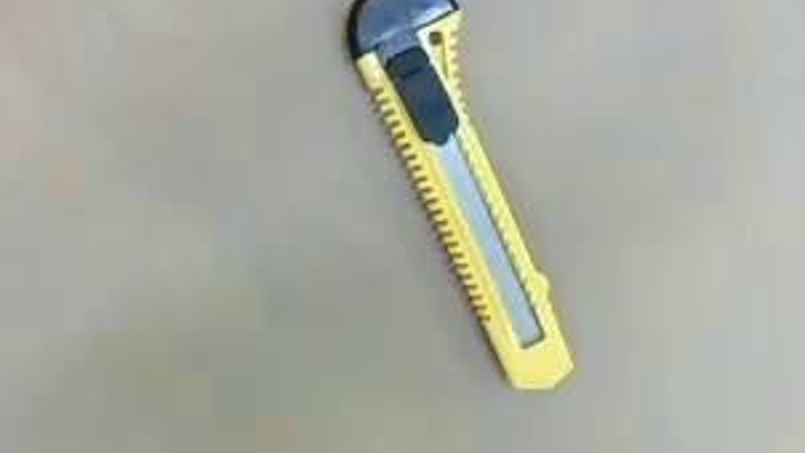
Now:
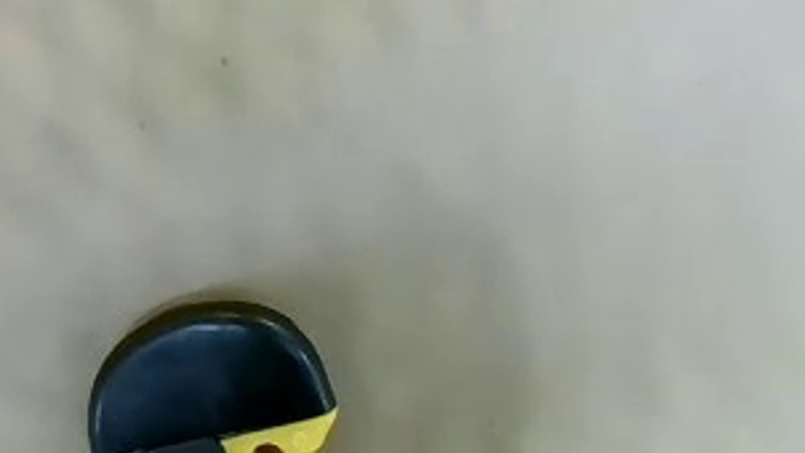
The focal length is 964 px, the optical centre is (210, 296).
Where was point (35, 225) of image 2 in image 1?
out of view
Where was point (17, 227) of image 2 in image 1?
out of view
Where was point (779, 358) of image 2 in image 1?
out of view
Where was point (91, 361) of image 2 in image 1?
[340, 20]
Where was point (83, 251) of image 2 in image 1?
out of view
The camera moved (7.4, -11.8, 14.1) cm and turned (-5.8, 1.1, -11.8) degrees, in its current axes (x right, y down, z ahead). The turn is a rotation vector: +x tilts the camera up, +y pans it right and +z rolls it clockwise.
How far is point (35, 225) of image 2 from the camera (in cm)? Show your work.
Match in image 1: out of view, so can't triangulate
Depth: about 14.2 cm
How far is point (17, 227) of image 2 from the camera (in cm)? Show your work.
Match in image 1: out of view, so can't triangulate
Depth: about 14.2 cm
